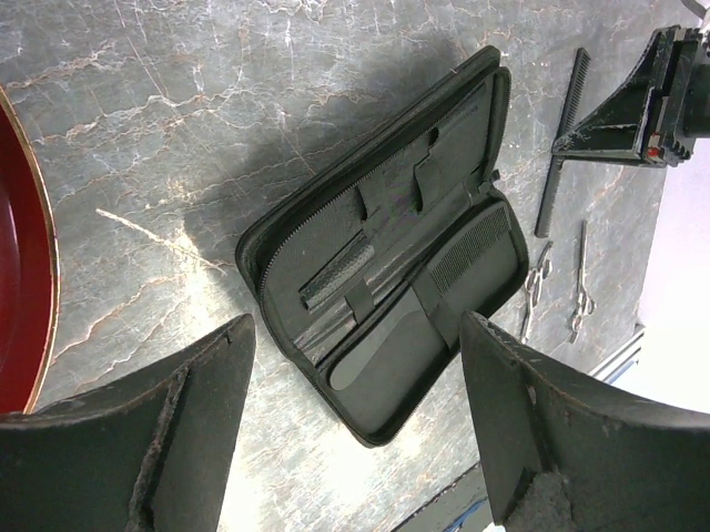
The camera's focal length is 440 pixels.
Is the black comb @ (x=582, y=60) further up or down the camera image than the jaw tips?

up

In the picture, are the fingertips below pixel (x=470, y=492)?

no

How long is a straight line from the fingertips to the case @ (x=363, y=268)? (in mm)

about 133 millimetres

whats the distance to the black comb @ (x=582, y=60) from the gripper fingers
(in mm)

about 406 millimetres

